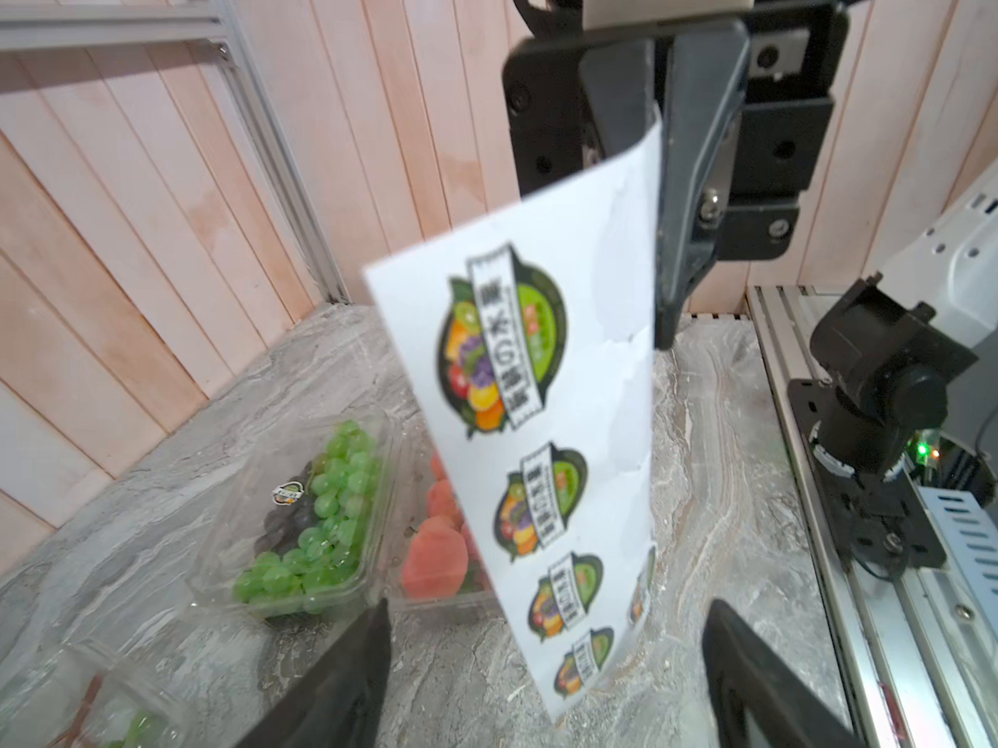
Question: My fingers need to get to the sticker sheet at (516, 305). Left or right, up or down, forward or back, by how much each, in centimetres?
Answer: Travel 0.4 cm to the left, 7.1 cm up and 0.7 cm back.

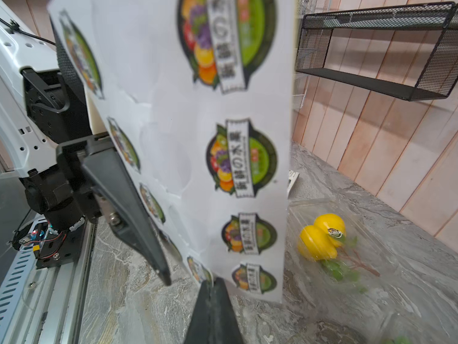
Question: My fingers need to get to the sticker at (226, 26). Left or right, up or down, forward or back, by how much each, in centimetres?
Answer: Travel 0.2 cm to the right, 9.6 cm up and 0.5 cm back.

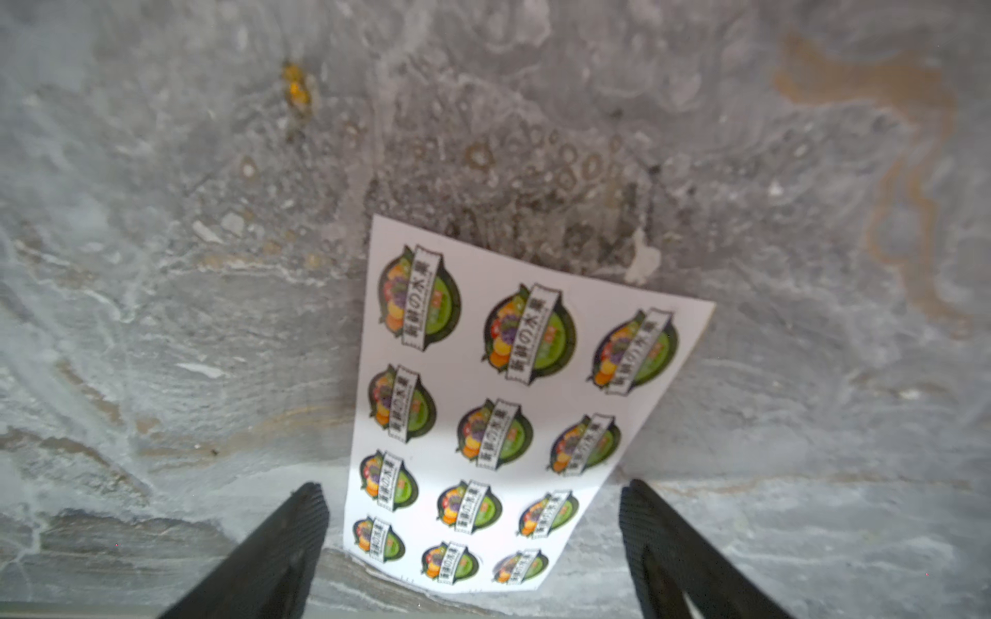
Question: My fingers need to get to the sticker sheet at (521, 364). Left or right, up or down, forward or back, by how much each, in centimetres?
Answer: Travel 1.0 cm to the right, 3.9 cm up and 0.6 cm forward.

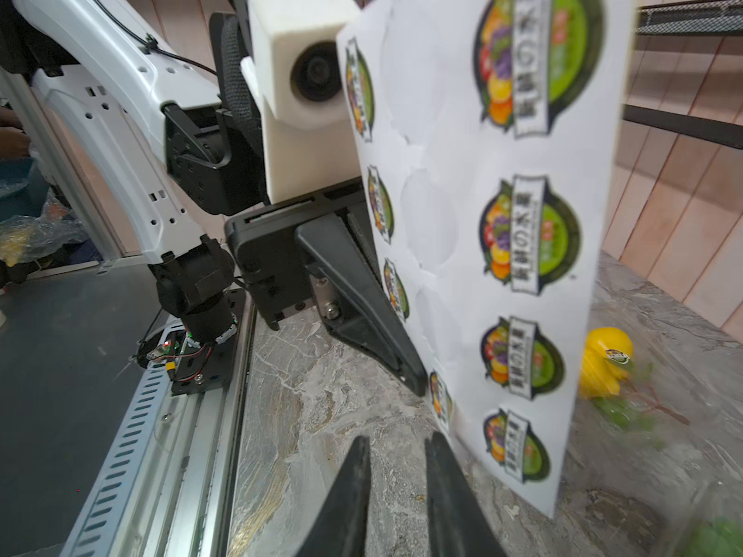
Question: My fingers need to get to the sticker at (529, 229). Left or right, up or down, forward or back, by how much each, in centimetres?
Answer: Travel 2.3 cm to the right, 6.9 cm up and 0.7 cm back.

